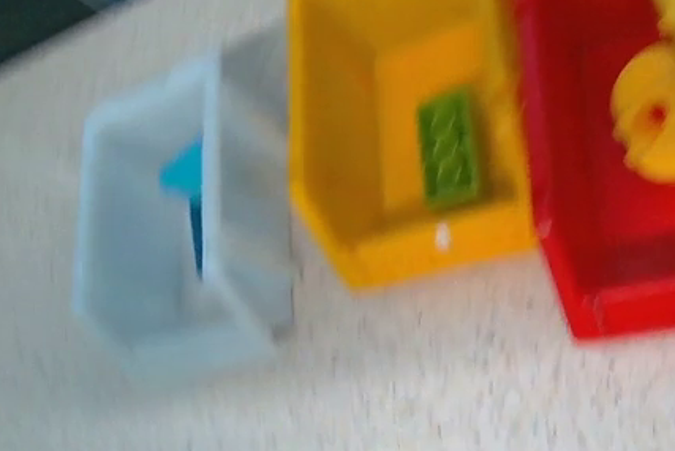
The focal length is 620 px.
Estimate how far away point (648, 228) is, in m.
0.30
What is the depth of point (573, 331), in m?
0.28
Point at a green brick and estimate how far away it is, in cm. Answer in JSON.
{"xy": [448, 136], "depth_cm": 34.3}
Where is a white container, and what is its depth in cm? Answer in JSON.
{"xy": [149, 325], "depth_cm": 41.3}
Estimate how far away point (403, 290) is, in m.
0.36
